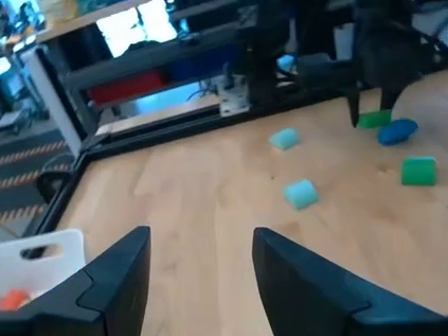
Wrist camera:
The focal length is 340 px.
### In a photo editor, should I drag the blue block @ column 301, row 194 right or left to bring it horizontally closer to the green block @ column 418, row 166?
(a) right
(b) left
a

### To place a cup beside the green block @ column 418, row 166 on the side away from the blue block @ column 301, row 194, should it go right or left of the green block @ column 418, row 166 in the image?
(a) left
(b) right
b

